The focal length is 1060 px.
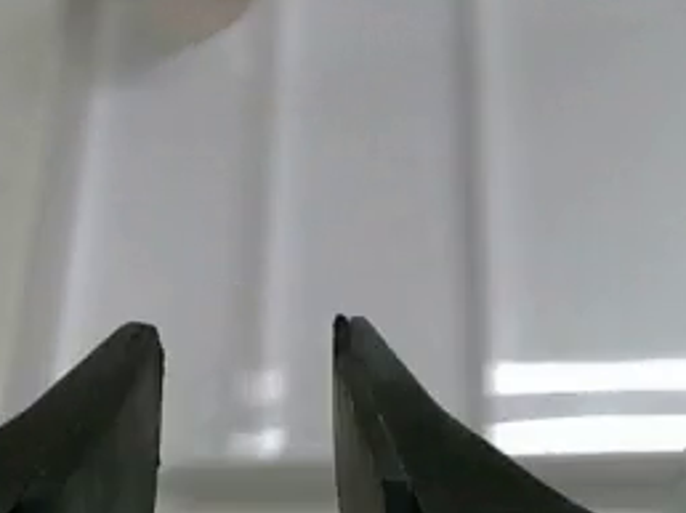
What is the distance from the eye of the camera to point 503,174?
14.55 inches

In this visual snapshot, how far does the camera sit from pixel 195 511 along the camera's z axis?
351 millimetres

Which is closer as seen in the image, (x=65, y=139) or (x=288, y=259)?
(x=288, y=259)

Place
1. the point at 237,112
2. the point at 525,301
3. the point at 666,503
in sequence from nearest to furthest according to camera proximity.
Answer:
the point at 666,503 < the point at 525,301 < the point at 237,112

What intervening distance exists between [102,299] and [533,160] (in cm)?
16.3

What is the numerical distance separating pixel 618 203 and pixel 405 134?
79 millimetres

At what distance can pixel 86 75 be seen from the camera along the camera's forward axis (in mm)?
426

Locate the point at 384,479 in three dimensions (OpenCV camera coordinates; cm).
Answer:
(0.3, 1.9, 9.0)

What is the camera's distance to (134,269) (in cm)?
38.7

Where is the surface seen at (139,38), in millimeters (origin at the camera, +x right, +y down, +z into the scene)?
(-84, -90, 428)

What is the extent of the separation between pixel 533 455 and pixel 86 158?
0.673ft

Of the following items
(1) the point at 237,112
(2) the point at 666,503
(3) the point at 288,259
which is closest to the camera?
(2) the point at 666,503

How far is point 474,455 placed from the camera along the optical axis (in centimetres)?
9.6

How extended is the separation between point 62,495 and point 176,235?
30.4cm

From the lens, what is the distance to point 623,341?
0.342 meters

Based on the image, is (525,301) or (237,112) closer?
(525,301)

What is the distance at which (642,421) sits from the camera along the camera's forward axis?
0.331 metres

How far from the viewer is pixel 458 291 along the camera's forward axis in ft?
1.179

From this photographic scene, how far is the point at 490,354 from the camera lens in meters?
0.347

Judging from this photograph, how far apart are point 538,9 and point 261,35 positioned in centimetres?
10.8

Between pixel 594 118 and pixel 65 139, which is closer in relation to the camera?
pixel 594 118

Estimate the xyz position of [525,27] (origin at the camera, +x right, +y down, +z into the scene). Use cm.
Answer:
(6.8, -8.6, 39.3)

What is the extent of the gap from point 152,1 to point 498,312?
17.8cm
